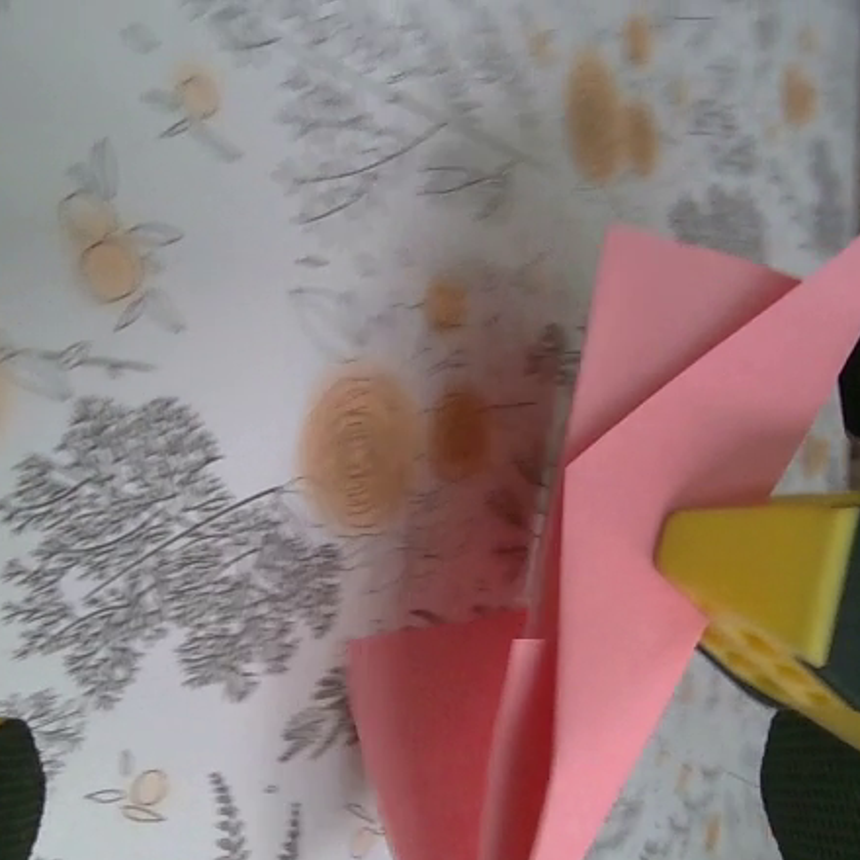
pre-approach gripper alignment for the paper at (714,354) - right 7.5 cm, then up 1.8 cm
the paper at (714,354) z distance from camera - 17.7 cm
